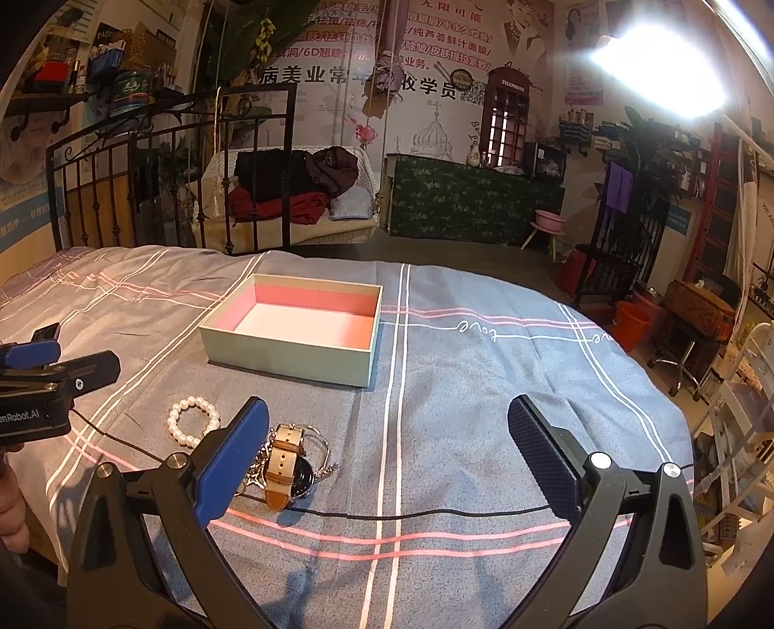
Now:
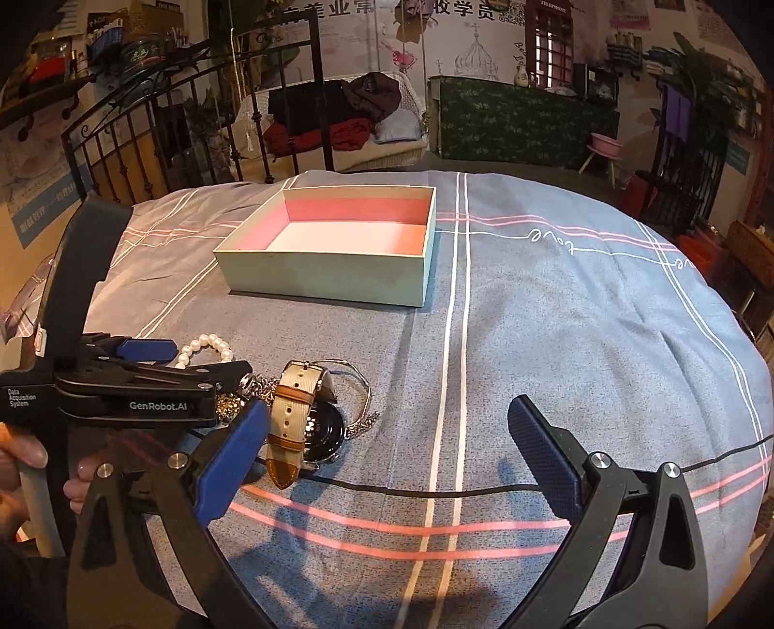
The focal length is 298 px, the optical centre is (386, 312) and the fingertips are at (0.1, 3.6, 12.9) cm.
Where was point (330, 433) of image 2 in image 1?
[302, 478]
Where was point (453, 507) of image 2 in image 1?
[395, 525]
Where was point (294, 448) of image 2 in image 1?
[286, 482]
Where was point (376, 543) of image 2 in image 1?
[343, 550]
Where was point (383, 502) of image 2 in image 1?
[345, 524]
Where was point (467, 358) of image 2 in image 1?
[401, 426]
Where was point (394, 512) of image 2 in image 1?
[354, 530]
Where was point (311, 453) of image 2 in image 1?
[292, 490]
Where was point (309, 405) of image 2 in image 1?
[296, 453]
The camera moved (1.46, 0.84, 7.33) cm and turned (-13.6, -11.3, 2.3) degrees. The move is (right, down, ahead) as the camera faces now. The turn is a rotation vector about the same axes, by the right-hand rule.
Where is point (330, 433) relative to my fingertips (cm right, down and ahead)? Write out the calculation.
Same point in image 1: (302, 478)
Lens distortion: too large to triangulate
Depth by eye ≈ 15.7 cm
Right of the camera ≈ -3.1 cm
Down from the camera ≈ 6.9 cm
Offset = (right, down, depth) − fingertips = (-3.1, 6.9, 15.7) − (0.1, 3.6, 12.9) = (-3.2, 3.3, 2.8) cm
Between the fingers? no
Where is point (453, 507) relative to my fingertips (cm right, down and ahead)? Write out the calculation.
Same point in image 1: (395, 525)
Lens distortion: too large to triangulate
Depth by eye ≈ 12.0 cm
Right of the camera ≈ 3.3 cm
Down from the camera ≈ 9.5 cm
Offset = (right, down, depth) − fingertips = (3.3, 9.5, 12.0) − (0.1, 3.6, 12.9) = (3.2, 5.9, -0.9) cm
Between the fingers? no
